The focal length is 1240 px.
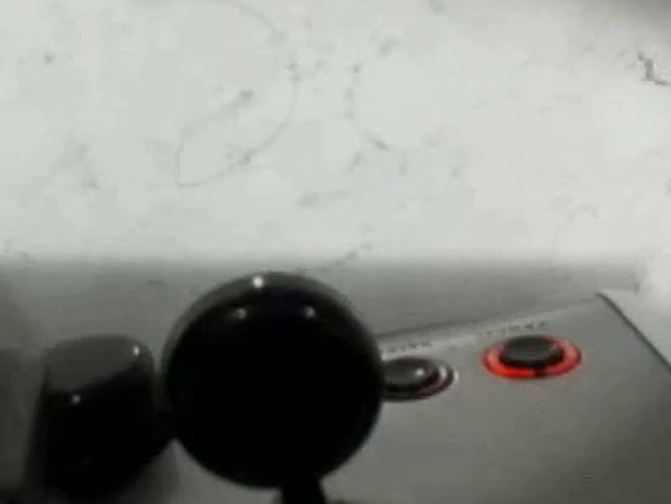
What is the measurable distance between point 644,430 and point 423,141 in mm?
82

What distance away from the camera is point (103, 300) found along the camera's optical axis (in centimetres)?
25.8

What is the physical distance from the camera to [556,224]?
0.883 ft

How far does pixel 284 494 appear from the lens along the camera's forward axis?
0.631 feet

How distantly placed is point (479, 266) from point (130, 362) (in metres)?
0.092

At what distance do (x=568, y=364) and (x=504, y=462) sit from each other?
30 mm

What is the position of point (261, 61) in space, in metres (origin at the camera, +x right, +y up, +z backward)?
(-0.015, 0.038, -0.246)

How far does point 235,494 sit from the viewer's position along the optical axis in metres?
0.195

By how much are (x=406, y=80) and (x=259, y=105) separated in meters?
0.030

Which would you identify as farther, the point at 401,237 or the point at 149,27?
the point at 401,237

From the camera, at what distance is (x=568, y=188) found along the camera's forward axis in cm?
26.7

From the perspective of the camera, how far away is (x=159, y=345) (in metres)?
0.264

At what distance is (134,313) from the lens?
10.27 inches

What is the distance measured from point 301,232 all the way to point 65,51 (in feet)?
0.202

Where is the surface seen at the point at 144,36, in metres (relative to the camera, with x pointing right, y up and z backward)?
(-0.038, 0.042, -0.240)

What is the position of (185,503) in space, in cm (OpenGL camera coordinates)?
(-2.4, -4.0, -19.5)

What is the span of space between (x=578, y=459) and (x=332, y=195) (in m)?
0.085

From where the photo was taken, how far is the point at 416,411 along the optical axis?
0.212 meters

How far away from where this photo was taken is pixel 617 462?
193mm
